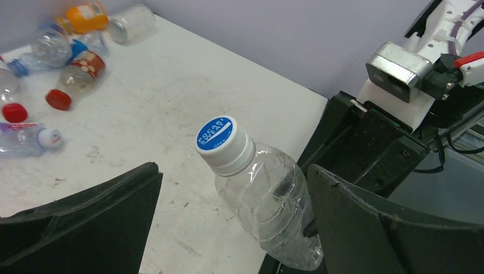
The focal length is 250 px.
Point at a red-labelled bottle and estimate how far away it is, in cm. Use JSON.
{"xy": [81, 73], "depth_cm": 50.0}
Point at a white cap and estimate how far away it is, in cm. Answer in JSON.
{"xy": [226, 145], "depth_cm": 13.7}
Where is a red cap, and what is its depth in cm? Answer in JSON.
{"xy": [59, 100], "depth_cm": 46.6}
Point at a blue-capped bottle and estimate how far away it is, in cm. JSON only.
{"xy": [261, 186], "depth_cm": 16.1}
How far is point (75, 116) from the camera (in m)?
0.48
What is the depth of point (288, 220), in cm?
18.8
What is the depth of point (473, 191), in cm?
63.3
